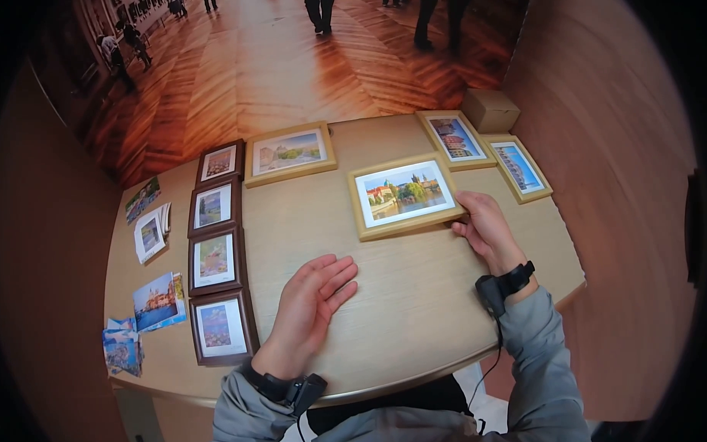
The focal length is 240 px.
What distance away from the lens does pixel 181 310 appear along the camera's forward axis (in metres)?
0.33

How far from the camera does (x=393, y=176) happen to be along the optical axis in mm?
440

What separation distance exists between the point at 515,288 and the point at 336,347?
0.950ft

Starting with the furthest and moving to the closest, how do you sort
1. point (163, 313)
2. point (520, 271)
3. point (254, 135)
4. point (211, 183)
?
point (254, 135), point (211, 183), point (163, 313), point (520, 271)

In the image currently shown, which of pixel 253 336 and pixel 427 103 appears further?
pixel 427 103

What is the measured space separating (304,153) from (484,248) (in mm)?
403

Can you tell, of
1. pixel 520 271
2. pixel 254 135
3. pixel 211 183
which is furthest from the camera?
pixel 254 135

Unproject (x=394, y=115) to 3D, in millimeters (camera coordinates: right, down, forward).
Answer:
(106, -272, 559)

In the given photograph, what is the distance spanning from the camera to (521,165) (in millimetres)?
490

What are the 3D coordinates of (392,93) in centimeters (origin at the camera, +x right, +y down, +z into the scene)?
(9.5, -30.3, 49.8)

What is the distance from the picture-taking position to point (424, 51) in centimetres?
40.1

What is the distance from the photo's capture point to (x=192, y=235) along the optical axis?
385mm

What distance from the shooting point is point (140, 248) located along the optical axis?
1.202 ft

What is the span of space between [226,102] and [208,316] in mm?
428

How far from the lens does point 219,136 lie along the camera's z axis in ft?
1.57

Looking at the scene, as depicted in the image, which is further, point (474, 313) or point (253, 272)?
point (253, 272)

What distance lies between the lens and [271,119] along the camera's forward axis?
0.49 m

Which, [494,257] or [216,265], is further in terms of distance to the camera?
[216,265]

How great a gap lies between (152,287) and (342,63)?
0.61 metres

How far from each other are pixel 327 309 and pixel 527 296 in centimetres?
31.6

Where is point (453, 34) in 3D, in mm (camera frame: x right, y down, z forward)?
(223, -409, 360)

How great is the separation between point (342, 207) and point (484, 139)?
0.41m

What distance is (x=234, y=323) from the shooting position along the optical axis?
314 mm
